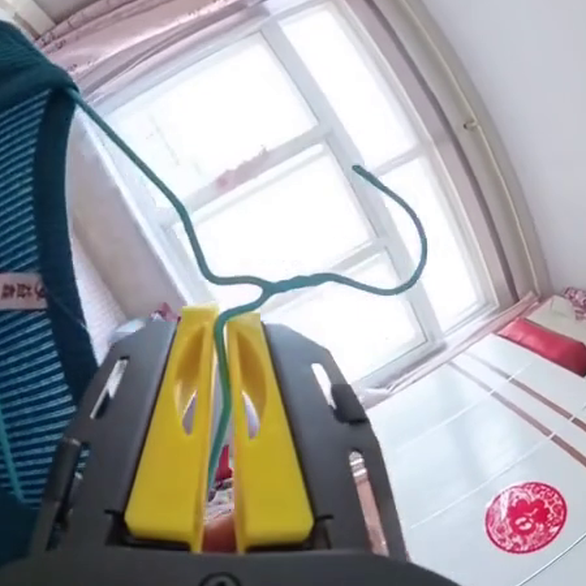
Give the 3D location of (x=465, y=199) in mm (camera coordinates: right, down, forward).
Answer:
(1243, -657, 2462)

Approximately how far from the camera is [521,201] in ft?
7.648

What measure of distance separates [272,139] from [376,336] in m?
1.542

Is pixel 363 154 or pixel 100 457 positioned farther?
pixel 363 154

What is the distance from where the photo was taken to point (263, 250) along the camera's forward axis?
2.395m

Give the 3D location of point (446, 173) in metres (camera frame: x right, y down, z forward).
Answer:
(1.087, -0.823, 2.418)

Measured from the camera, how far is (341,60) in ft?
7.471

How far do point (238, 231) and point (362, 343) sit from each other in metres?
1.184

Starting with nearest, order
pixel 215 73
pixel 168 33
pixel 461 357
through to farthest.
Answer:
pixel 168 33 → pixel 215 73 → pixel 461 357

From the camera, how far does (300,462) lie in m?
0.070

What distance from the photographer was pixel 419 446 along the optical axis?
75.37 inches

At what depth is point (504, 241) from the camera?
248.2cm

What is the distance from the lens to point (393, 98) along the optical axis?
2370 millimetres

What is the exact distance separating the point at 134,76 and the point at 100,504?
253.9 centimetres

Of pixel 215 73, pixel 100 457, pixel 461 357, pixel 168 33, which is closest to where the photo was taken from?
pixel 100 457

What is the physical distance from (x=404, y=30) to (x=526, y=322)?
7.059ft

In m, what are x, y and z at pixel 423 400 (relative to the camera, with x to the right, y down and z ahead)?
(0.870, 0.678, 2.277)

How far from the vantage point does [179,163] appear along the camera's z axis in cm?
223.2

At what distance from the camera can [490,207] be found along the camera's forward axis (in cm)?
240.8

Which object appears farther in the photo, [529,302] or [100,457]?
[529,302]

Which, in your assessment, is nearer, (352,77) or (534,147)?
(534,147)

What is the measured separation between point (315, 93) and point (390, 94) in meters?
0.538

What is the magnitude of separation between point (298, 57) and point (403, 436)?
8.179ft
